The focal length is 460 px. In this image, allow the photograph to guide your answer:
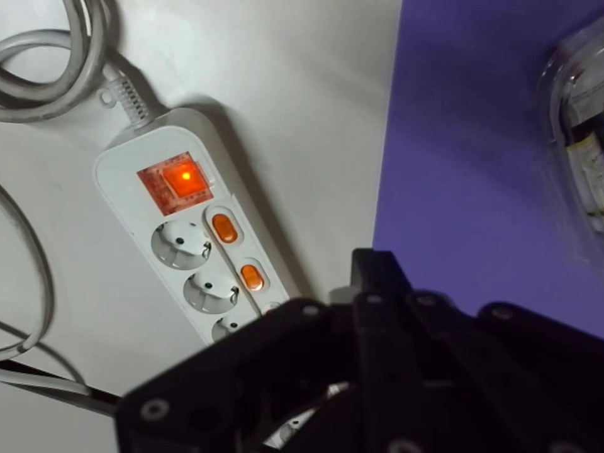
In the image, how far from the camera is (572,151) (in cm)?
27.6

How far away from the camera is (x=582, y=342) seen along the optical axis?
110mm

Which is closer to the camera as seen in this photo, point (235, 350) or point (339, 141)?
point (235, 350)

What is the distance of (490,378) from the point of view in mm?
90

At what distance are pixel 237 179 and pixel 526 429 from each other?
249mm

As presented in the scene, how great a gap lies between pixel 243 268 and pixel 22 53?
18.9 cm

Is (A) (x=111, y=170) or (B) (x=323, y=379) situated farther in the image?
(A) (x=111, y=170)

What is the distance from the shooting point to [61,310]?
378mm

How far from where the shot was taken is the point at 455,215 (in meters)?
0.333

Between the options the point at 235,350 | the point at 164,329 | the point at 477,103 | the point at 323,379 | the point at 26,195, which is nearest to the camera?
the point at 235,350

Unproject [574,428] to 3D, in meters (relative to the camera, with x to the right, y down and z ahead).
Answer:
(0.043, 0.032, 0.075)

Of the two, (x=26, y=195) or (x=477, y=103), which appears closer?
(x=477, y=103)

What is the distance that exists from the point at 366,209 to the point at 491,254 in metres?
0.103

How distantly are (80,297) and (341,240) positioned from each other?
0.217 metres

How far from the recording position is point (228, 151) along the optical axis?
0.309 meters

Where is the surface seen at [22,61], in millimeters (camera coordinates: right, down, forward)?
(-170, -100, 278)

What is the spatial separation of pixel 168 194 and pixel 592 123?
10.10 inches

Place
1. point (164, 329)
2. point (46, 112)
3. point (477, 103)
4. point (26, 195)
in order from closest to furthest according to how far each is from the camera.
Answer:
point (46, 112) < point (477, 103) < point (26, 195) < point (164, 329)

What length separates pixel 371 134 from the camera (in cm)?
30.3

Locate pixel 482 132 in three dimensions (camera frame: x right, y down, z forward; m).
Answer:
(0.117, -0.061, 0.302)

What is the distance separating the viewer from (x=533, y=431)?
74mm

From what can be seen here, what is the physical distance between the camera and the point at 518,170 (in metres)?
0.315

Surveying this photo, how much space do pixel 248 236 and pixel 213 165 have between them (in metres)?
0.056
